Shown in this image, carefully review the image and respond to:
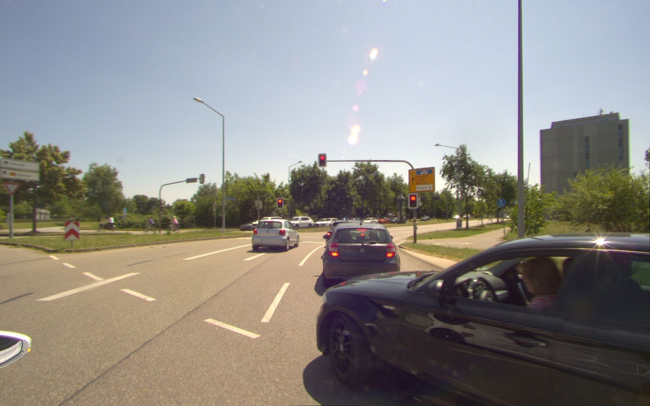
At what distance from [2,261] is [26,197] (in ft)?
112

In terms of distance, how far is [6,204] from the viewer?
141 feet

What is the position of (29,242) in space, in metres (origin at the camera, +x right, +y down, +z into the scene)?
(-13.90, 1.50, 15.61)

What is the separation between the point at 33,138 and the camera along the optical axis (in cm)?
3612

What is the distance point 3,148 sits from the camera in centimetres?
3430

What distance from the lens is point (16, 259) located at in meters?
11.2

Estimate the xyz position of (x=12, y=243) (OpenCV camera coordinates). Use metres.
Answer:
(-15.52, 1.64, 16.47)

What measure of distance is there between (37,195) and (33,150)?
463 cm

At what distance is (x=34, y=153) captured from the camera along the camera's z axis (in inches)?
1311

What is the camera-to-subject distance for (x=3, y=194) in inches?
1374

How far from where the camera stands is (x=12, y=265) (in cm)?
1001

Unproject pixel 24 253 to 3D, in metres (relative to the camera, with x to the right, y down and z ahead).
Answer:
(-11.73, 1.66, 12.96)

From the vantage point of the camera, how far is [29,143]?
35.6 meters

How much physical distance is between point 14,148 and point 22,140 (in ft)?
4.79

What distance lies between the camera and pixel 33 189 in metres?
36.5
